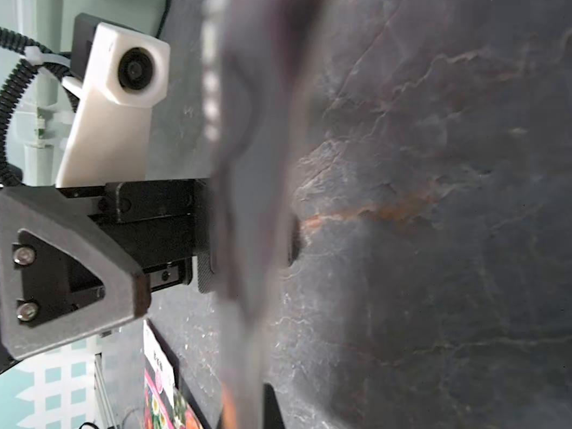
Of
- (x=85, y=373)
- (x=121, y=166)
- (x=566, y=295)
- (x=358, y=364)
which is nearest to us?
(x=566, y=295)

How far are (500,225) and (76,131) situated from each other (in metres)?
0.186

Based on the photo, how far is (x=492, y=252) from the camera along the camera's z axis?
11.2 cm

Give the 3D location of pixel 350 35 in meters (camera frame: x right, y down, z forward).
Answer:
(0.025, -0.068, 0.153)

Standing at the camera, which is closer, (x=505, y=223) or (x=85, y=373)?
(x=505, y=223)

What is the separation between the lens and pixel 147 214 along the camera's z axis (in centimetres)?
20.0

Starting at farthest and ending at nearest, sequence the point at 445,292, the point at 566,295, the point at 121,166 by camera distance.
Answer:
the point at 121,166
the point at 445,292
the point at 566,295

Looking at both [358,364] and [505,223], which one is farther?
[358,364]

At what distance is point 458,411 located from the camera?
0.121m

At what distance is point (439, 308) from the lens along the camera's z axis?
125 millimetres

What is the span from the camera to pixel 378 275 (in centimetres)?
14.4

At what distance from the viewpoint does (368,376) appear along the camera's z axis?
0.149 m

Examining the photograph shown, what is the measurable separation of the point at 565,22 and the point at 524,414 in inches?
3.73

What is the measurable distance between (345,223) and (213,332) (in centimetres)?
15.5

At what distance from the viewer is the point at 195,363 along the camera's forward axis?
11.58 inches

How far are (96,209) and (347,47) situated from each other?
0.146 metres

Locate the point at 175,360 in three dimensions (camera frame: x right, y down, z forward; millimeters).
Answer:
(-107, 130, 335)

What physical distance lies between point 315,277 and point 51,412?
0.853 metres

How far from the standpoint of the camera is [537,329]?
10.3 centimetres

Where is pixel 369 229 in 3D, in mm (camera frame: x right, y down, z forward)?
(32, 5, 147)

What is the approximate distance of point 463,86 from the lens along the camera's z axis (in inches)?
4.62
